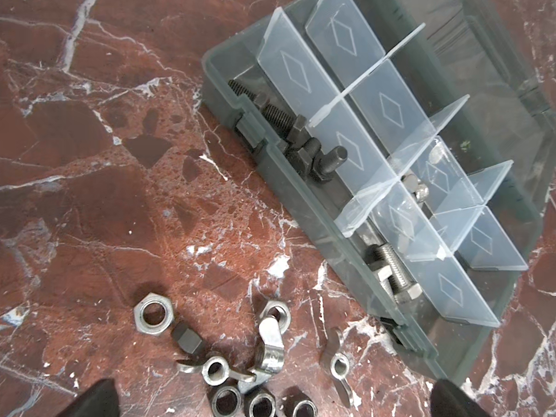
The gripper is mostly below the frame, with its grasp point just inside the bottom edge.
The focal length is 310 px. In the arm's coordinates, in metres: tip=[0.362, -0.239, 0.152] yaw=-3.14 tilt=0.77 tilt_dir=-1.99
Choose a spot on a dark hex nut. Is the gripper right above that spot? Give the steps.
Dark hex nut: at (189, 340)
Where the gripper would land: (205, 344)
Offset right in the picture ≈ -0.012 m
Offset up in the picture ≈ 0.004 m
Picture right, in the arm's axes = (cos(yaw), sin(yaw)) = (cos(-3.14), sin(-3.14)) = (-1.000, -0.002)
Picture up, in the arm's axes = (-sin(yaw), cos(yaw)) = (0.002, -1.000)
Move = offset right × picture right + offset up × picture up = -0.012 × (-1.000, -0.002) + 0.004 × (0.002, -1.000) = (0.012, -0.004) m
Goal = tip + move = (0.362, -0.239) + (0.012, -0.004) = (0.374, -0.243) m
Distance to move = √(0.012² + (-0.004)²) = 0.013 m
Lined up (within 0.02 m)? 0.013 < 0.02, so yes
